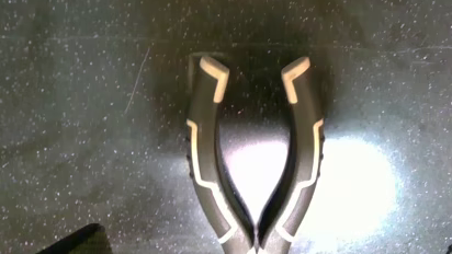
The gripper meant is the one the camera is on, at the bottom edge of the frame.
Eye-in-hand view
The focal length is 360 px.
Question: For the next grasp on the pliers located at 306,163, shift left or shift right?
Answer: Right

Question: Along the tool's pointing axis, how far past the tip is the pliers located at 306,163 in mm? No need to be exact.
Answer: 55mm

